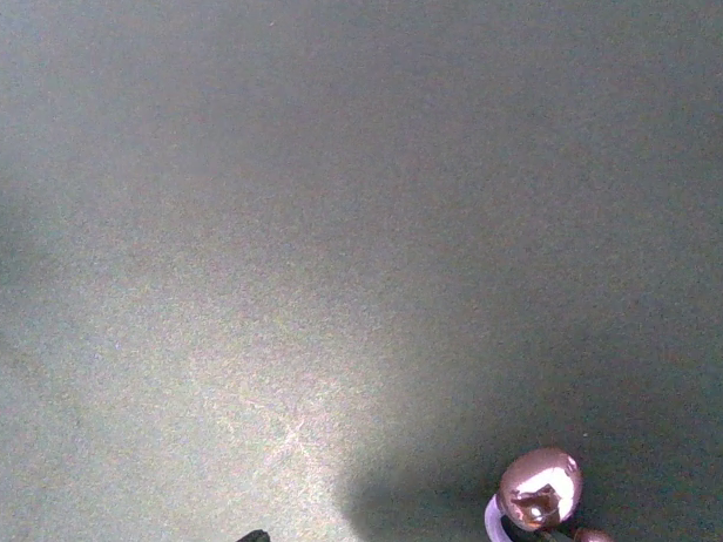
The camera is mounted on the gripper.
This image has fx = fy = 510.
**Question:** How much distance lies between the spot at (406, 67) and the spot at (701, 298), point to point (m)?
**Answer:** I'd say 0.10 meters.

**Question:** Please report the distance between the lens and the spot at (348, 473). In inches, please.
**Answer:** Roughly 5 inches.

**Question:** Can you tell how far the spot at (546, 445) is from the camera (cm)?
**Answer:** I'd say 11 centimeters.

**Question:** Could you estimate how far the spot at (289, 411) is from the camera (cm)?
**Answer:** The camera is 14 centimeters from the spot at (289, 411).

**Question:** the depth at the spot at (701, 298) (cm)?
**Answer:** About 11 centimeters.

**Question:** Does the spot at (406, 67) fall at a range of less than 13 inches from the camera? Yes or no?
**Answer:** Yes.

